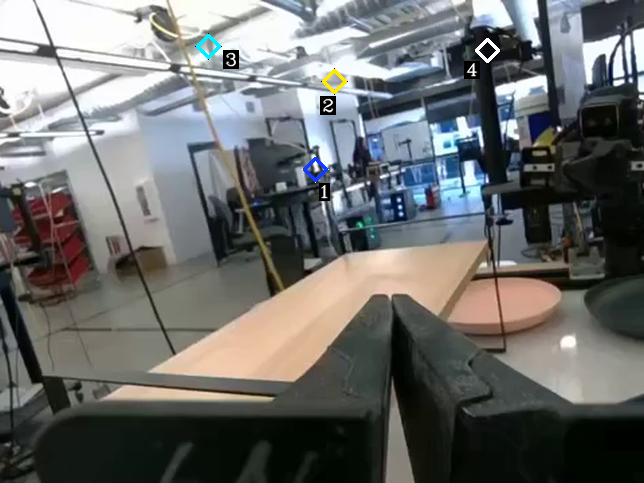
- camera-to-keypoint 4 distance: 3.5 feet
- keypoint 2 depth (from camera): 16.7 feet
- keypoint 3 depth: 14.7 feet
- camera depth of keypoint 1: 15.1 feet
